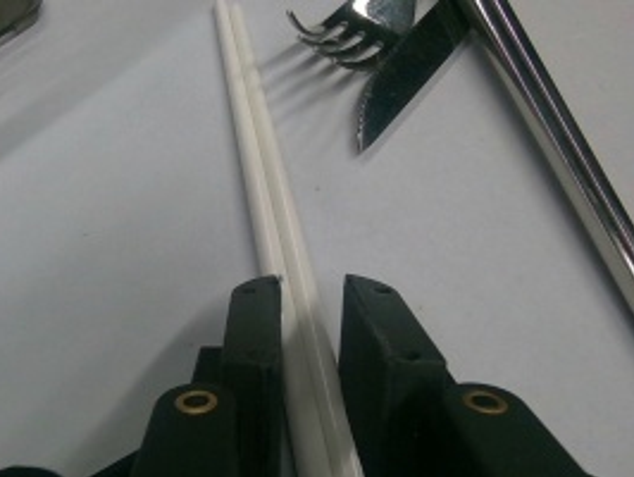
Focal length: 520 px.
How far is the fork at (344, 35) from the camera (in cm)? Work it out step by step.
Physical size ≈ 3.1 cm
Opposite edges: (301, 35), (401, 35)
Apparent size = 401 − 301 = 100 px
Distance from the camera = focal length × physical size / apparent size = 520 × 3.1 / 100 = 16.1 cm
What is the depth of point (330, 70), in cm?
15.5
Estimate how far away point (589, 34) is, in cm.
17.7
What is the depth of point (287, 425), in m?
0.09
